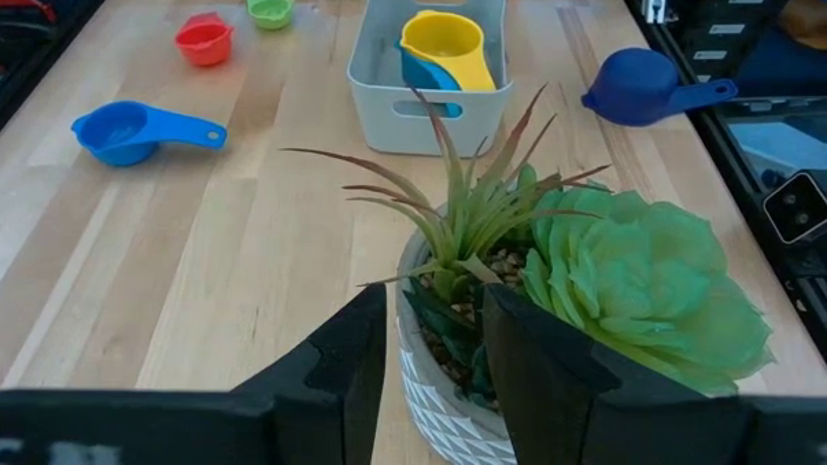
Q: how far forward along the gripper's pointing direction is the yellow cup near [446, 43] relative to the finger tips
Use meters. Tell me briefly.
A: Estimated 0.386 m.
Q: In the left-right direction, how far is the yellow cup near [446, 43] from the fingers? Use meters. Tell me briefly.
A: Estimate: 0.043 m to the right.
